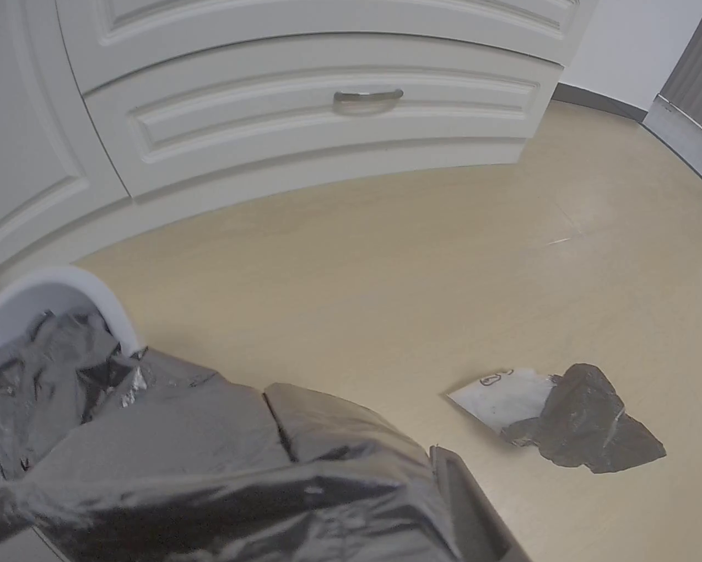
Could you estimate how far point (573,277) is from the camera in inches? About 16.0 inches.
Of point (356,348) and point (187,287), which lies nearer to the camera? Pretty sure it's point (356,348).
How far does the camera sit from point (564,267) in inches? 16.6 inches from the camera.
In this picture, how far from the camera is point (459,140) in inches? I'd estimate 20.6 inches.
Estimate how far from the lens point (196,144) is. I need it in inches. Looks like 15.7 inches.
